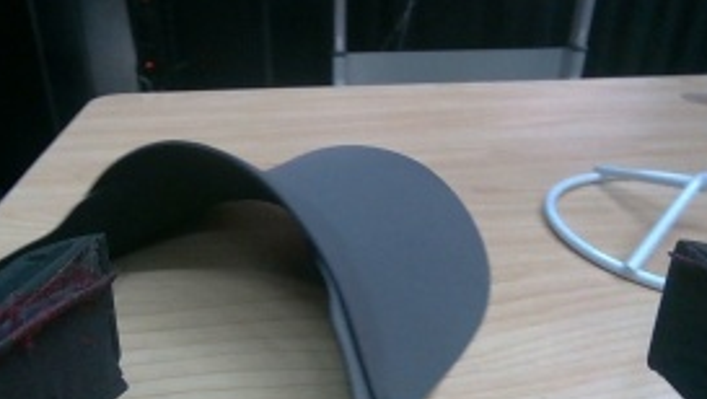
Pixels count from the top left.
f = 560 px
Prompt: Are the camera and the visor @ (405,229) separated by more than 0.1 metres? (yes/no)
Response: yes

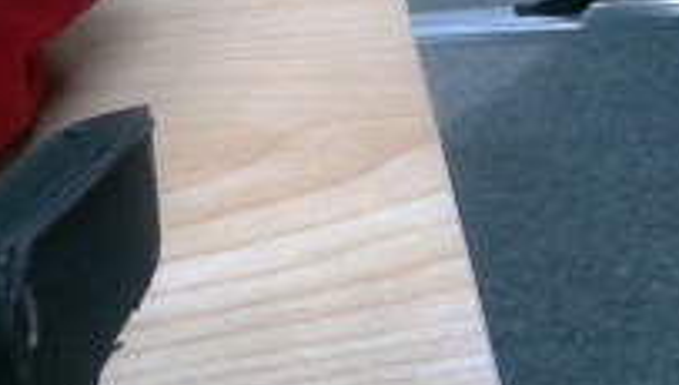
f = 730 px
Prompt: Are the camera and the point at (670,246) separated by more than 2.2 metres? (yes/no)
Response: no

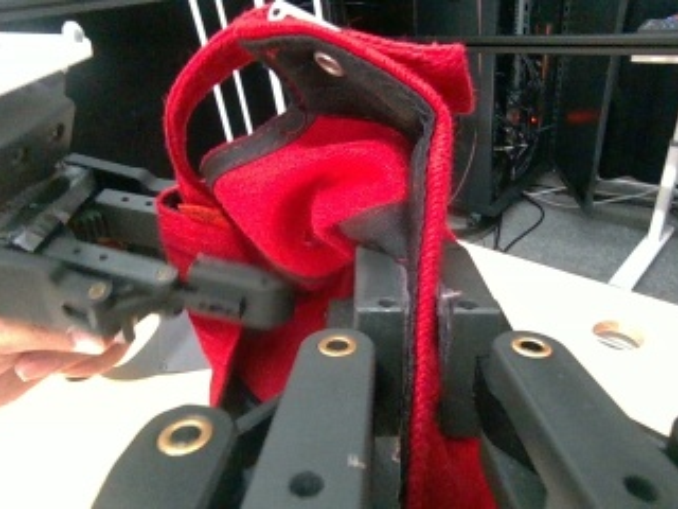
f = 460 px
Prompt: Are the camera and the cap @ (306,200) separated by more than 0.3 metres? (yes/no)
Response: no

